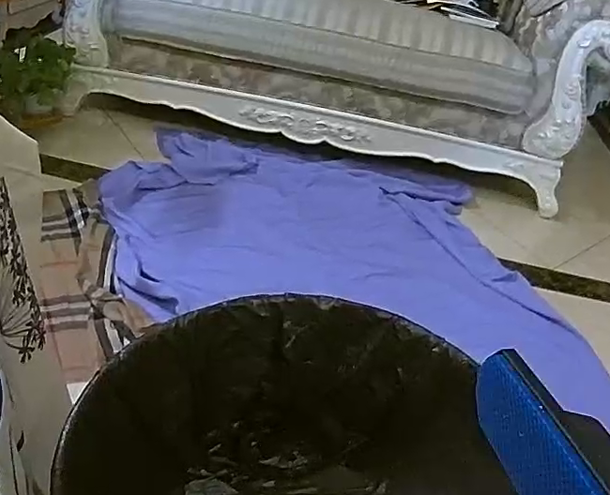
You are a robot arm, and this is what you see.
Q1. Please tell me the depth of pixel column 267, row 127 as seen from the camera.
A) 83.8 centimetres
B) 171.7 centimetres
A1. B)

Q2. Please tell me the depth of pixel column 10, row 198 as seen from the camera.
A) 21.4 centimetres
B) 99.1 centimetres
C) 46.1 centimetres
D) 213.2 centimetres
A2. C)

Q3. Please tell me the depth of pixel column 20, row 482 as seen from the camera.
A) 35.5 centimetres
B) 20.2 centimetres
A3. B)

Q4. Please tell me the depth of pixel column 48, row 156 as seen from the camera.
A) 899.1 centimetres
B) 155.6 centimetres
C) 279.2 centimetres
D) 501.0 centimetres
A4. B)

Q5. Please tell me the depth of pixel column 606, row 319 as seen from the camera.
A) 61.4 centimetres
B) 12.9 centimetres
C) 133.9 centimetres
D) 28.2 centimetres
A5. C)

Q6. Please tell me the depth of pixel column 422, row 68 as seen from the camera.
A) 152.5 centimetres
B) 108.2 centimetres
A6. A)

